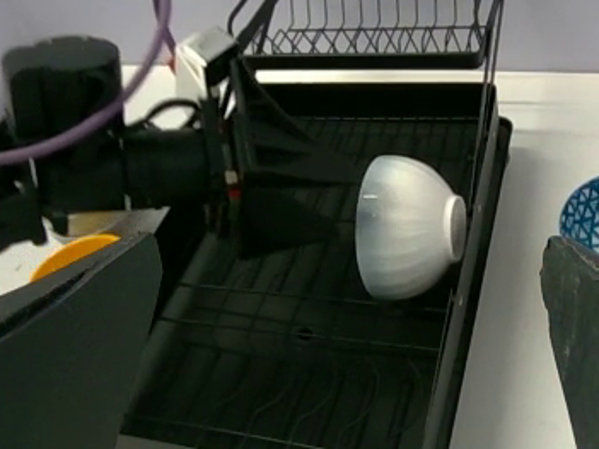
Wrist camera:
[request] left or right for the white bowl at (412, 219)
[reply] right
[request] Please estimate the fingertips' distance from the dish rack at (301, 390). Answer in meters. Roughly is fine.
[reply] 0.44 meters
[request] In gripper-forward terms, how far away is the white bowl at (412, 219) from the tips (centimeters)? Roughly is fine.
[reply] 21 centimeters
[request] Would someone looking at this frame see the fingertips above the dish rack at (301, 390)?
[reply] yes
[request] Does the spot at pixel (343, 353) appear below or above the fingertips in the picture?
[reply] below
